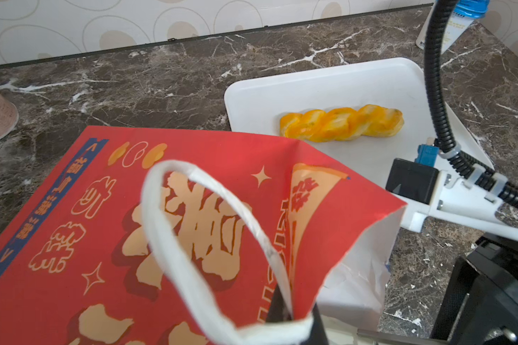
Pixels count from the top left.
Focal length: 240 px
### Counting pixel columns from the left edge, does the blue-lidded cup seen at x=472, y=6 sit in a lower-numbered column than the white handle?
No.

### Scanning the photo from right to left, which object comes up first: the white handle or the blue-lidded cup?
The blue-lidded cup.

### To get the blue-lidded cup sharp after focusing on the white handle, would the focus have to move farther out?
Yes.

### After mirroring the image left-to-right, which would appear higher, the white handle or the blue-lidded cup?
The blue-lidded cup.

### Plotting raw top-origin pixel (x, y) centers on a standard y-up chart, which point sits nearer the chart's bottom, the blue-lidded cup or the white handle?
The blue-lidded cup.

